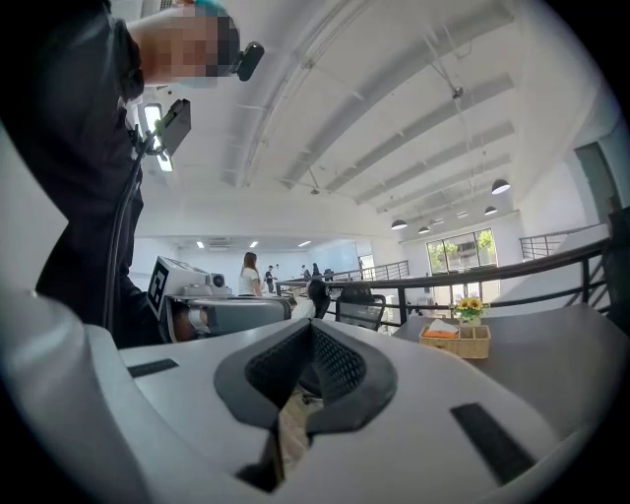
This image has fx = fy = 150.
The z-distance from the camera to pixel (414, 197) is 4764 millimeters.
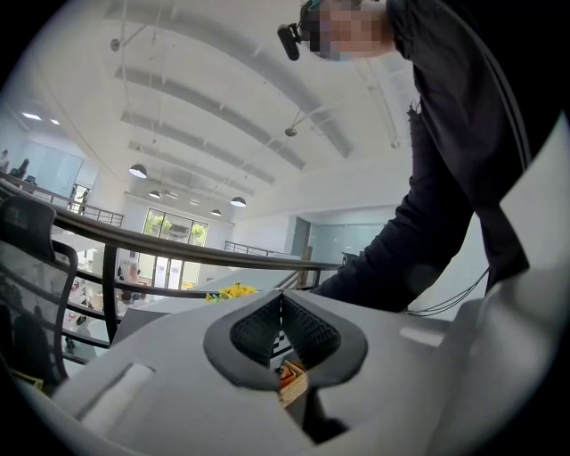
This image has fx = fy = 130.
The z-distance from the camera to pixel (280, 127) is 2712 millimeters.
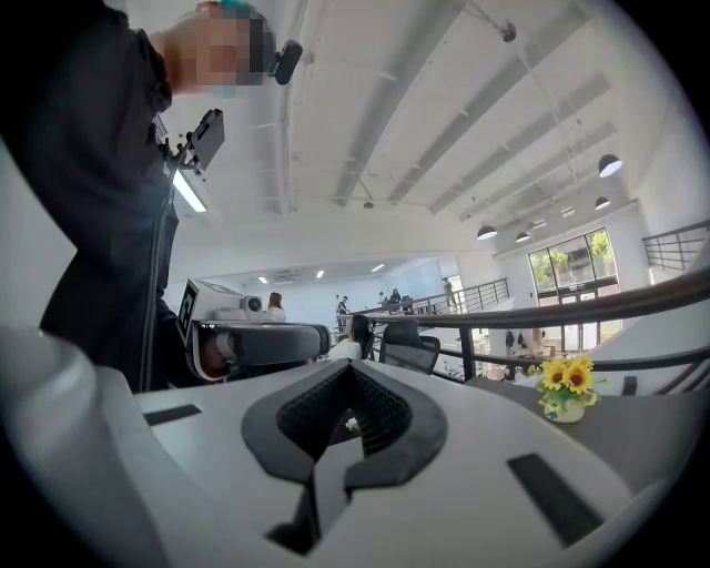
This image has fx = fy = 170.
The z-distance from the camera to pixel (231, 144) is 1589 millimeters.
